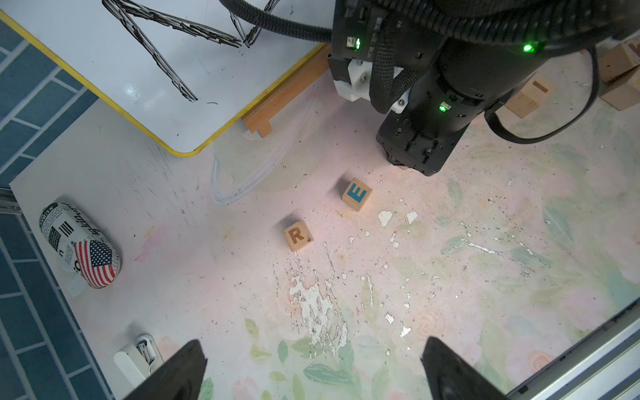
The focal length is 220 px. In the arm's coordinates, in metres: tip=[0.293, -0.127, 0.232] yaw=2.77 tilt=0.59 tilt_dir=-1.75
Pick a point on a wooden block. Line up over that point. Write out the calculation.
Wooden block: pixel (296, 234)
Where the gripper would land: (333, 271)
Offset right in the picture ≈ -0.046 m
Offset up in the picture ≈ 0.047 m
Picture right, in the arm's axes = (cos(yaw), sin(yaw)) = (cos(2.77), sin(2.77)) = (-0.932, 0.363)
Picture up, in the arm's axes = (-sin(yaw), cos(yaw)) = (-0.363, -0.932)
Move = offset right * picture right + offset up * picture up = -0.046 * (-0.932, 0.363) + 0.047 * (-0.363, -0.932) = (0.026, -0.061) m
Goal = tip + move = (0.293, -0.127) + (0.026, -0.061) = (0.319, -0.188) m
Distance to move = sqrt(0.026^2 + (-0.061)^2) = 0.066 m
Lined up to begin with (within 0.02 m)? 0.066 >= 0.02, so no
